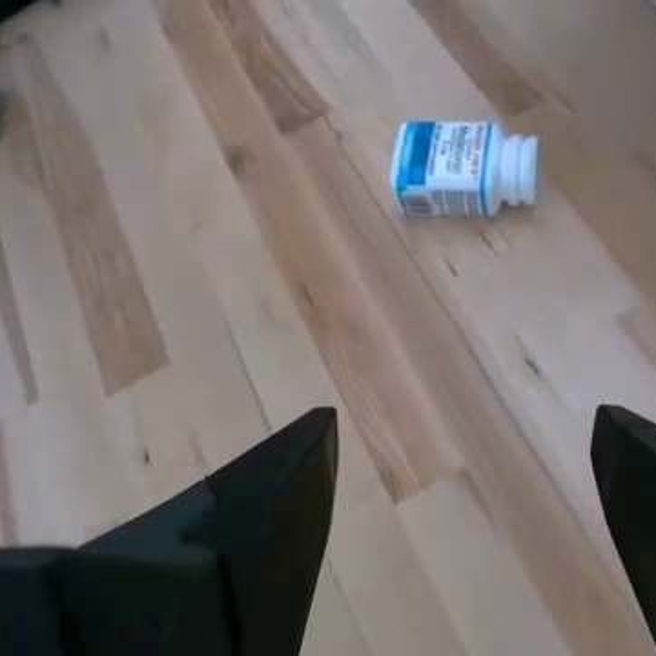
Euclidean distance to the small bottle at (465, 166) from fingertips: 10.0 inches
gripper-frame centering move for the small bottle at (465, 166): right by 0.6 inches; up by 1.1 inches
